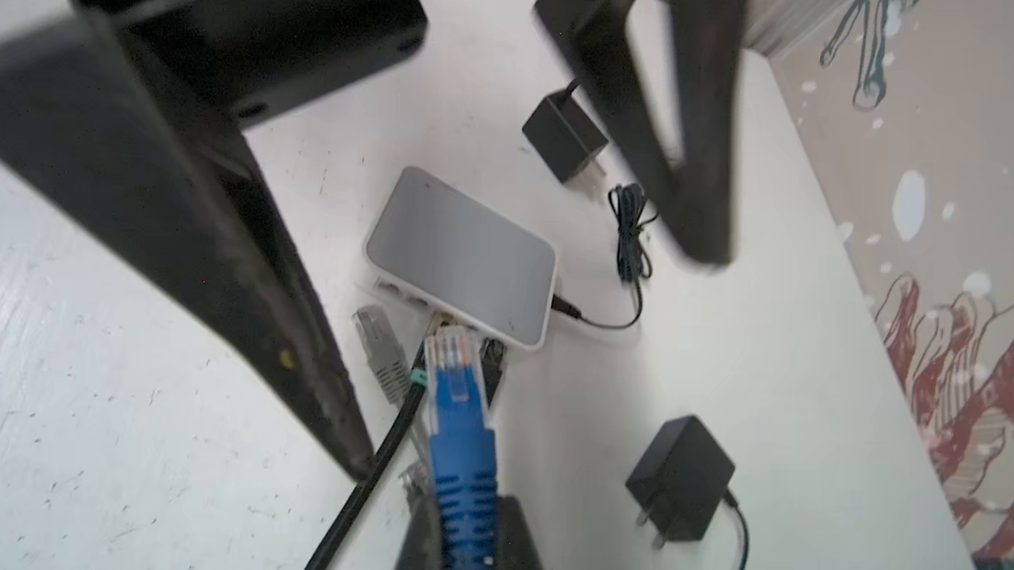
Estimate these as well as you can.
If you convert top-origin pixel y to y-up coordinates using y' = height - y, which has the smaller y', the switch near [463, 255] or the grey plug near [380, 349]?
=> The grey plug.
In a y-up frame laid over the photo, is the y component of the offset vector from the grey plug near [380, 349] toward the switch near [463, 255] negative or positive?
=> Positive.
